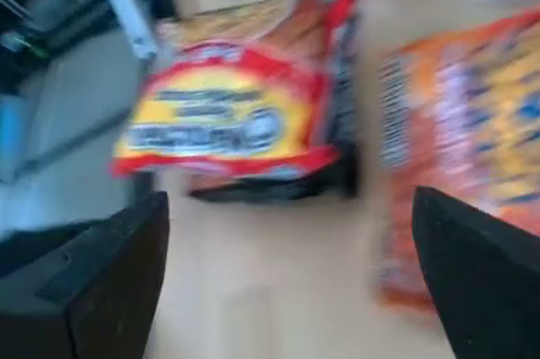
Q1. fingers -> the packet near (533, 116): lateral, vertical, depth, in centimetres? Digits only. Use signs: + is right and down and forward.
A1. 10.2, -0.1, 7.0

